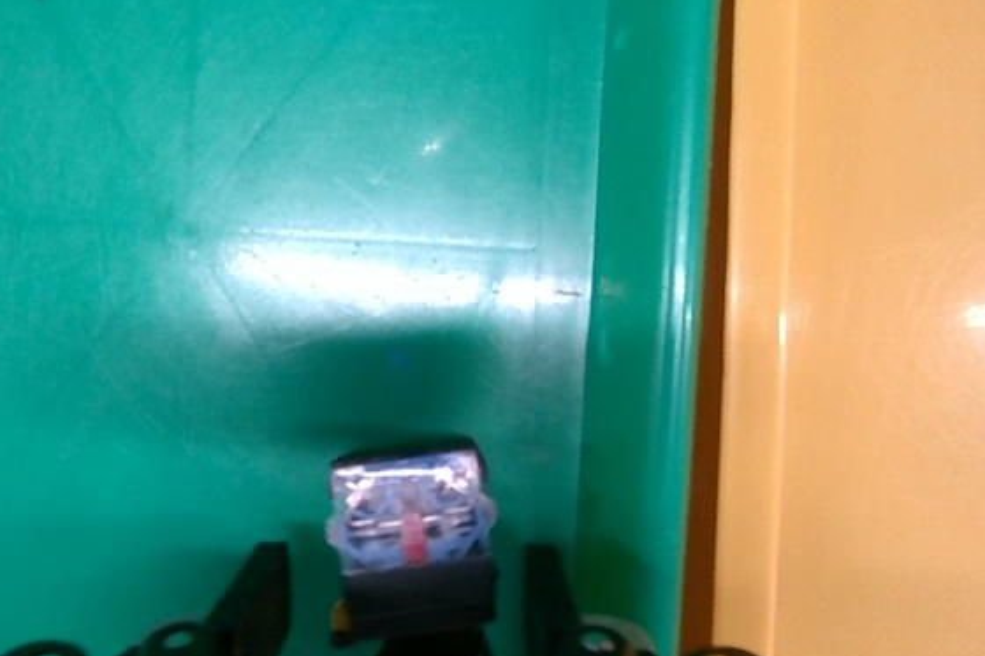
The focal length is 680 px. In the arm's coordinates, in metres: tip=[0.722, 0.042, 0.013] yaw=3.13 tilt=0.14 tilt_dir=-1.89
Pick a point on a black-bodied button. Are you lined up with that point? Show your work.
Black-bodied button: pixel (410, 532)
Where the gripper would land: (409, 581)
Offset right in the picture: about 0.000 m
Offset up in the picture: about 0.016 m
Picture right, in the arm's axes = (cos(yaw), sin(yaw)) = (cos(3.13), sin(3.13)) = (-1.000, 0.012)
Picture up, in the arm's axes = (-sin(yaw), cos(yaw)) = (-0.012, -1.000)
Move = offset right * picture right + offset up * picture up = 0.000 * (-1.000, 0.012) + 0.016 * (-0.012, -1.000) = (0.000, -0.016) m
Goal = tip + move = (0.722, 0.042) + (0.000, -0.016) = (0.722, 0.026) m
Distance to move = sqrt(0.000^2 + (-0.016)^2) = 0.016 m
Lined up (within 0.02 m)? 0.016 < 0.02, so yes
